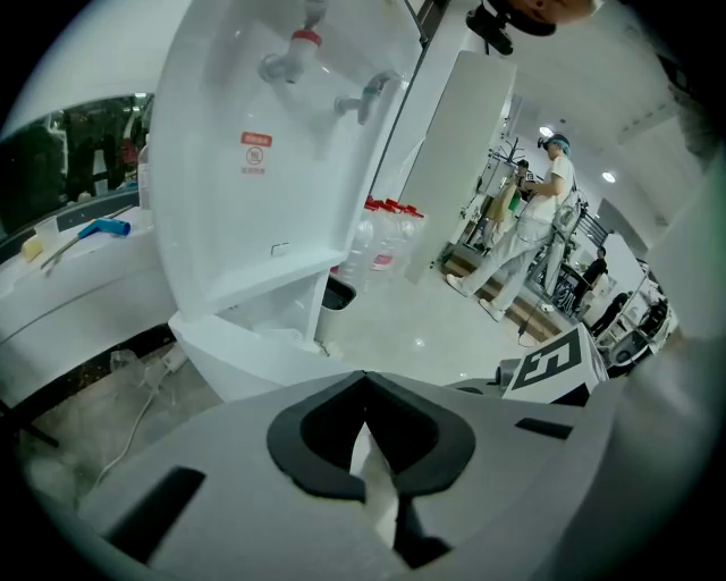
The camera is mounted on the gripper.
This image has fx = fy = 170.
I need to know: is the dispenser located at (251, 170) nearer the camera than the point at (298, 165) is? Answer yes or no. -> yes
